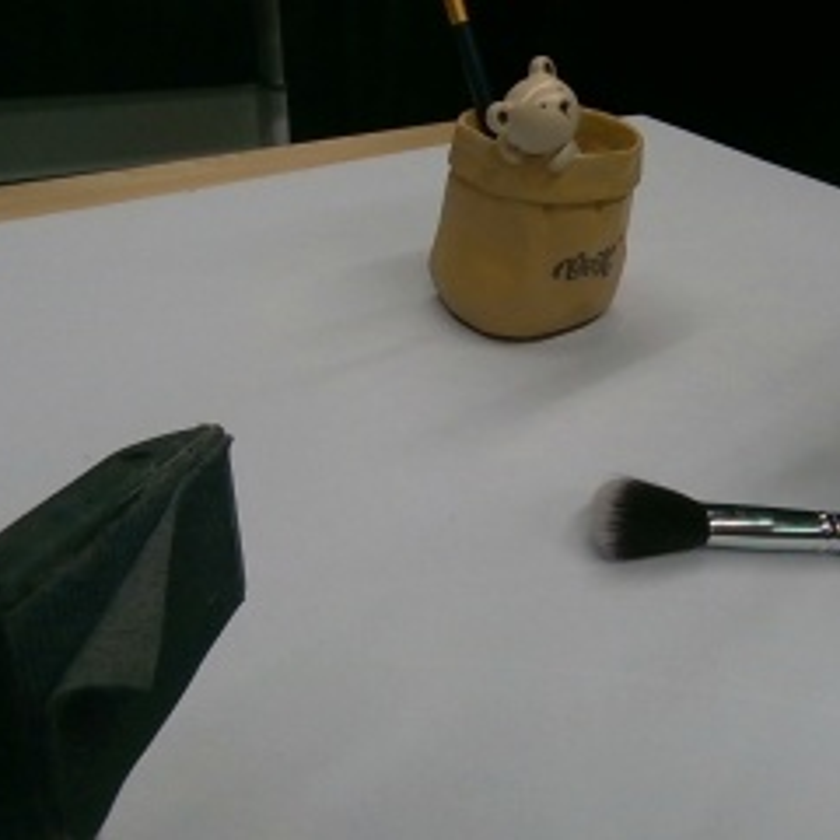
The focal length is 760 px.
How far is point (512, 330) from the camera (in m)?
0.313
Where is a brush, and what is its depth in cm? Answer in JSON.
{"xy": [649, 523], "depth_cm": 22.3}
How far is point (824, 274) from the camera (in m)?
0.419
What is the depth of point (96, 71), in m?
1.456
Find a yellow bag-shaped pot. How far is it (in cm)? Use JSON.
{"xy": [530, 232], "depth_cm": 29.1}
